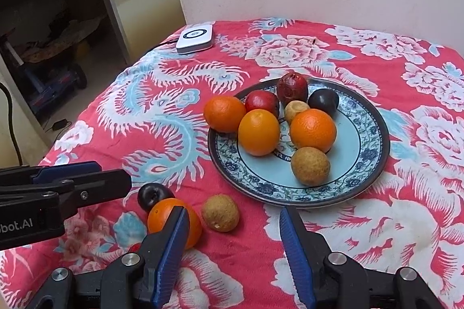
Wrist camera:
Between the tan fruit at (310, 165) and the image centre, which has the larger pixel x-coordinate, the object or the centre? the object
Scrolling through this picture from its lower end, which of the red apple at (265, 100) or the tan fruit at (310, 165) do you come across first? the tan fruit
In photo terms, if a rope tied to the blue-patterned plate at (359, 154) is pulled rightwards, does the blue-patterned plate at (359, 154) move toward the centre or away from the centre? away from the centre
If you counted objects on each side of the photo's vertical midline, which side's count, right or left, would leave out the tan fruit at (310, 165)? left
